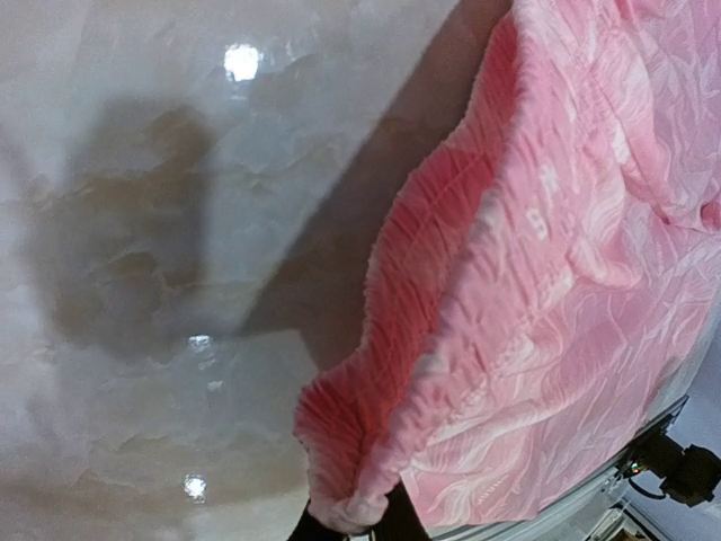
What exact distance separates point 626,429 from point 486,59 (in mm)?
443

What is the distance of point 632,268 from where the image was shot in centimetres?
20.7

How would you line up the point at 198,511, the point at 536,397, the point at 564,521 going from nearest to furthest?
1. the point at 198,511
2. the point at 536,397
3. the point at 564,521

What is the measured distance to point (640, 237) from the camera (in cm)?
20.4

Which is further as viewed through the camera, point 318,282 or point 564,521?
point 564,521

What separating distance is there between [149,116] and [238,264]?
0.049 metres

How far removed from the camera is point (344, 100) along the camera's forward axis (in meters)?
0.104

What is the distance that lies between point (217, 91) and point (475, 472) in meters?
0.230

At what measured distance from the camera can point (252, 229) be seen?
4.19 inches

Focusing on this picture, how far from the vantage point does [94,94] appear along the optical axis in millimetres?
75

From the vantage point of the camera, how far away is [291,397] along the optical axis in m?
0.133

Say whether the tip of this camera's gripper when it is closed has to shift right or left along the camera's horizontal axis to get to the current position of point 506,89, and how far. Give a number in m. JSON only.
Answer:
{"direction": "right", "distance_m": 0.046}

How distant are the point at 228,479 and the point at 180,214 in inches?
4.33

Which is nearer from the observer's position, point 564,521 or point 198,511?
point 198,511

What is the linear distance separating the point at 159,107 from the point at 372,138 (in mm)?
62

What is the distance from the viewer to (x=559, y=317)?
177 mm

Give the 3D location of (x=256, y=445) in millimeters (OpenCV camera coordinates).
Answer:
(-40, 71, 135)

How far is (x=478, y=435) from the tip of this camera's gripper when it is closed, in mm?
117

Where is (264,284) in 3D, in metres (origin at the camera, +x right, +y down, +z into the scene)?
(-0.028, 0.006, 0.114)

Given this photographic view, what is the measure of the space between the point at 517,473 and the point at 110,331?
0.273 m

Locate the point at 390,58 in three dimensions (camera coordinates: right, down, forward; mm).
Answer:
(10, -62, 104)

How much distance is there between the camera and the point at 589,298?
0.188 m

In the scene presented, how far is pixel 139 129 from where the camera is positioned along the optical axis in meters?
0.084

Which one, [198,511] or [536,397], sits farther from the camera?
[536,397]

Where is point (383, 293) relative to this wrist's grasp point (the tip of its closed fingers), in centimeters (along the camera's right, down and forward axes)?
(0.7, -4.4, 2.0)

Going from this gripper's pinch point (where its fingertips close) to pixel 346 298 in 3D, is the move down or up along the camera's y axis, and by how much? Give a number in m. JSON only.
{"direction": "up", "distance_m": 0.042}

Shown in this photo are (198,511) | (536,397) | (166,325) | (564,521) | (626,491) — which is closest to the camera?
(166,325)
